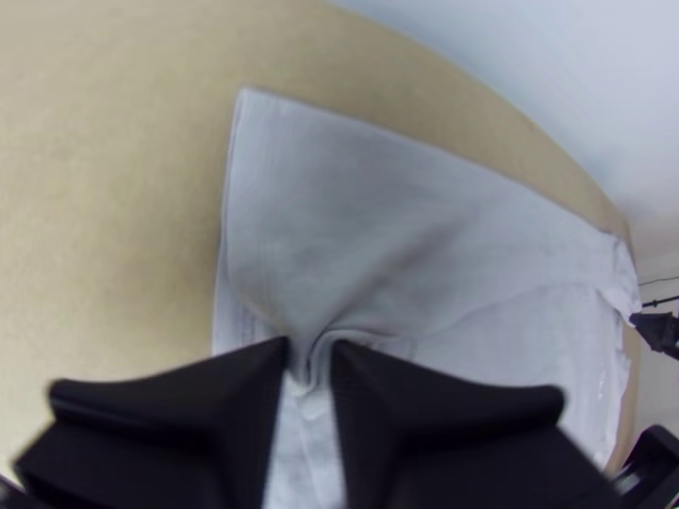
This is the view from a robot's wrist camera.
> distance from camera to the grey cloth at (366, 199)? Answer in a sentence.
From the viewpoint of this photo, the grey cloth at (366, 199) is 0.175 meters away.
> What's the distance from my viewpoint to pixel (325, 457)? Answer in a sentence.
The distance between the lens and pixel (325, 457) is 0.136 meters.
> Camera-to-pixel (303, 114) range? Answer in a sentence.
From where the picture was taken, pixel (303, 114) is about 0.173 meters away.
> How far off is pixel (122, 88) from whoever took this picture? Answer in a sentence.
From where the picture was taken, pixel (122, 88) is about 0.126 meters away.
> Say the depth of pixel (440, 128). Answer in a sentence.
In camera coordinates, pixel (440, 128) has a depth of 0.232 meters.
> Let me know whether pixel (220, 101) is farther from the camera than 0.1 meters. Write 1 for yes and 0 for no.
1
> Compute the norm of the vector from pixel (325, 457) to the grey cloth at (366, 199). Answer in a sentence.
A straight line from pixel (325, 457) to the grey cloth at (366, 199) would be 0.135 meters long.
